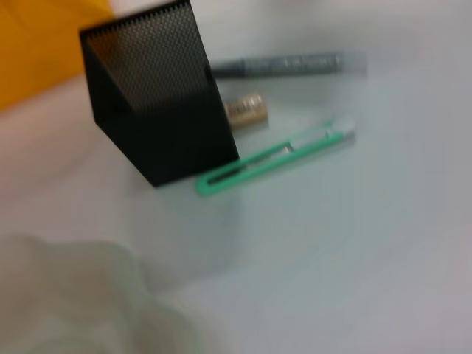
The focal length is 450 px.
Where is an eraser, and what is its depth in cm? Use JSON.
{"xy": [245, 109], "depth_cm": 36.4}
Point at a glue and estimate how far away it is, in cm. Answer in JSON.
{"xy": [290, 65], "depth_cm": 38.3}
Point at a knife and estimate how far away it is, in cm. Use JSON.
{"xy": [276, 157], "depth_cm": 35.4}
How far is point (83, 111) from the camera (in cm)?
40.4
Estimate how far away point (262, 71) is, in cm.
38.1
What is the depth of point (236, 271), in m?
0.324
